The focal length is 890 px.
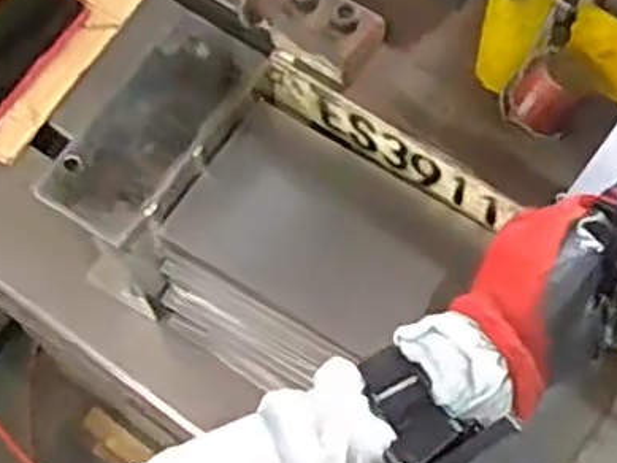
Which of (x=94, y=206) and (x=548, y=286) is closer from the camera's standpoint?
(x=548, y=286)

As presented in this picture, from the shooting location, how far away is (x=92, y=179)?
0.57 meters

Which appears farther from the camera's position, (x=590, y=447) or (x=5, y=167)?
(x=5, y=167)

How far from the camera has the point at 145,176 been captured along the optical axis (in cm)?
58.2

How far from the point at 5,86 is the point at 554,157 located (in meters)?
0.46

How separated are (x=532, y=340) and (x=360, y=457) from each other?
95 mm

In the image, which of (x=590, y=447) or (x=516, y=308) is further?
(x=590, y=447)

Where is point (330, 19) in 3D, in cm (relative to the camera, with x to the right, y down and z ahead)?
(1.5, -13.1, 57.7)

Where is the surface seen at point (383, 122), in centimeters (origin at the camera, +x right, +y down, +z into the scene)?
(4.9, -7.0, 59.3)

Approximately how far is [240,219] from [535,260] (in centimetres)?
27.0

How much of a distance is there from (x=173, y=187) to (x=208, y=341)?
5.18 inches

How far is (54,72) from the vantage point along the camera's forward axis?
0.78 metres

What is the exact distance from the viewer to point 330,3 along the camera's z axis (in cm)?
57.9

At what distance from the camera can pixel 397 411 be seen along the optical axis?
1.218ft

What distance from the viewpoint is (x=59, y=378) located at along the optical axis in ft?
5.88

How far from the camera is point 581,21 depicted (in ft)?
1.82

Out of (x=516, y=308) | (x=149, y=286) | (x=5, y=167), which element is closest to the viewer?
(x=516, y=308)

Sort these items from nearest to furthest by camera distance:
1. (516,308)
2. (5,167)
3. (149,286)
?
(516,308), (149,286), (5,167)

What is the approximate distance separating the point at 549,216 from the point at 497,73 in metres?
0.17

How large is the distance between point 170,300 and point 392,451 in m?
0.32

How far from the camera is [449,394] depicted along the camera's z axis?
372 mm

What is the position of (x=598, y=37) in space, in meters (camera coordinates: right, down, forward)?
(0.178, -0.117, 0.554)

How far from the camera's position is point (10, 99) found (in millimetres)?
763
